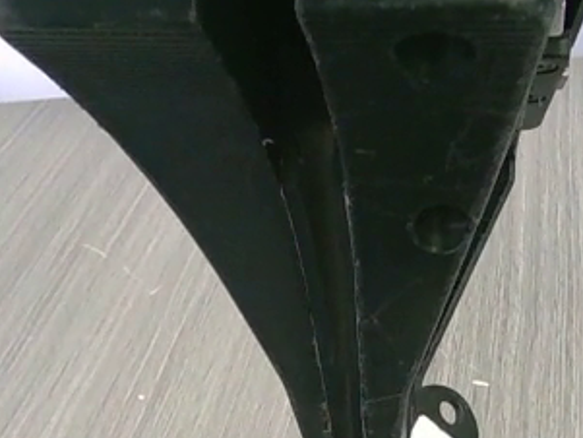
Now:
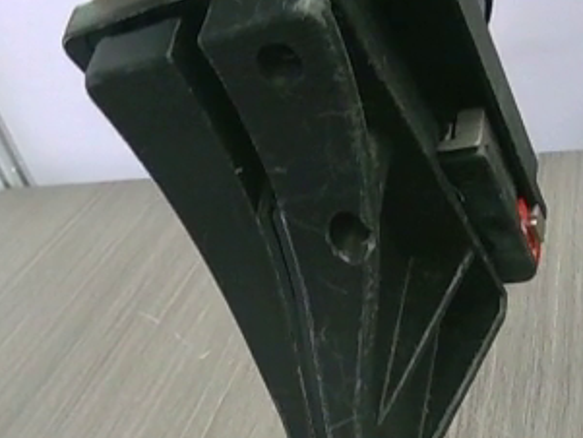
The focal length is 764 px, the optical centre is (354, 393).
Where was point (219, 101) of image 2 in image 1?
moved
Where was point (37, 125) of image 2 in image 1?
out of view
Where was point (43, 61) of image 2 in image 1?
out of view
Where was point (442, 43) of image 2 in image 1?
moved
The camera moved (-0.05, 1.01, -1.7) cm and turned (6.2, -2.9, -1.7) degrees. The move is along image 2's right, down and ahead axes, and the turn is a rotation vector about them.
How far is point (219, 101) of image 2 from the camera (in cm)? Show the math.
Match in image 1: it moved, so can't triangulate
Depth ≈ 13.5 cm
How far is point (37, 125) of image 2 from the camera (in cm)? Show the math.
Match in image 1: out of view, so can't triangulate
Depth ≈ 82.8 cm
